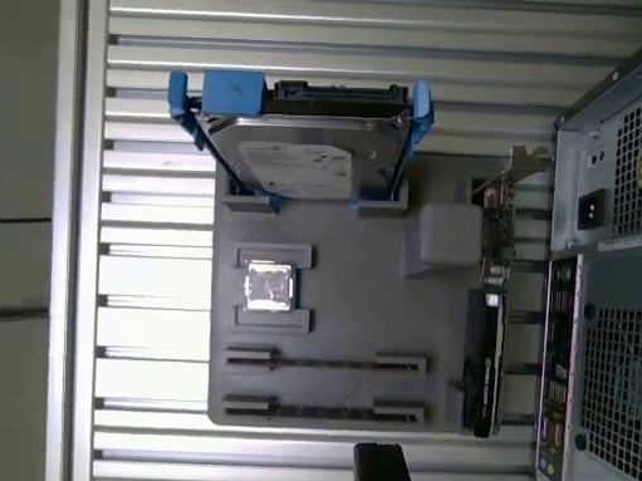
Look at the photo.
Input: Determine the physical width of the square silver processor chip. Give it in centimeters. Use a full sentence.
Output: The true width of the square silver processor chip is 3.5 cm.
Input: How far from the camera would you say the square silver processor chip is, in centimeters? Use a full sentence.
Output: The camera sees the square silver processor chip at a depth of 35.9 cm.
